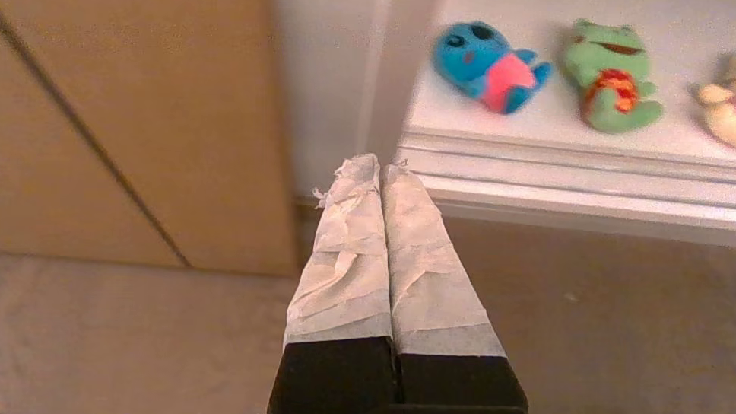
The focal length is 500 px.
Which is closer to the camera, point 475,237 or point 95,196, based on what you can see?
point 95,196

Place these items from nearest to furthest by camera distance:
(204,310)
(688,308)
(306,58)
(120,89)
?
(120,89) → (306,58) → (204,310) → (688,308)

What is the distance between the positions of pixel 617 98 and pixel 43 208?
79.1 cm

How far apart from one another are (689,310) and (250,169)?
2.397ft

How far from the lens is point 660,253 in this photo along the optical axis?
835 millimetres

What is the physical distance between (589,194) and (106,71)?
0.70m

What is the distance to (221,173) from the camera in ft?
1.40

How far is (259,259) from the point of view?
661mm

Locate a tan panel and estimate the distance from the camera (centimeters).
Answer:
(68, 81), 31.2 centimeters

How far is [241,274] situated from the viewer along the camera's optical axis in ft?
2.46

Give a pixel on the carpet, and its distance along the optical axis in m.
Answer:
[30,355], 0.668 m

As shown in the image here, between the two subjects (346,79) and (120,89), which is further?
(346,79)

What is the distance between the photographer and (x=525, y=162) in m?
0.80

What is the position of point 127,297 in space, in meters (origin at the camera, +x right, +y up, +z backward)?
(-0.362, -0.137, -0.715)

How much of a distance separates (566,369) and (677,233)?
298mm

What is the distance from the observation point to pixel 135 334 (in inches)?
27.40

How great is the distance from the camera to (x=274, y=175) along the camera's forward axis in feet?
1.40

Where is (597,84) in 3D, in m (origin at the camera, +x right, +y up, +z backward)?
(0.350, 0.188, -0.781)

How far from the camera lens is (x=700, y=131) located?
836mm
